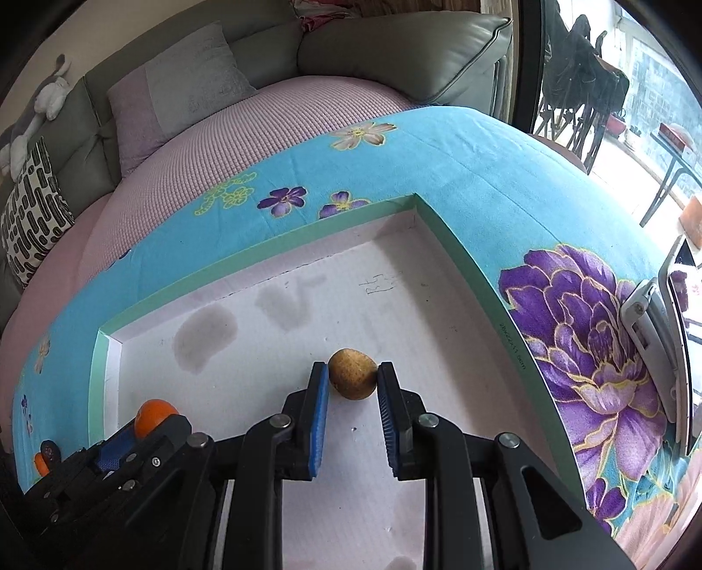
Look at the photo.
Between the point at [141, 298] and the point at [545, 457], which is nearer the lens? Format: JSON
=> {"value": "point at [545, 457]"}
Which is closer to where the photo was taken from, the point at [506, 439] or the point at [282, 221]? Format: JSON
=> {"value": "point at [506, 439]"}
0.1m: is the point at [481, 364] farther than that from the camera? Format: JSON
=> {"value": true}
Say the depth of the point at [451, 385]. (in m) Format: JSON
=> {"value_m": 0.130}
Work out how far the point at [553, 151] is from the camera's viewpoint. (in m) Format: JSON
=> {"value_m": 0.217}
Can you measure the point at [545, 457] to the point at [451, 385], in m? Format: JSON
=> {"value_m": 0.069}
Please determine how far apart the point at [481, 364] and the point at [141, 298] are. (in m) Format: JSON
=> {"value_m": 0.292}
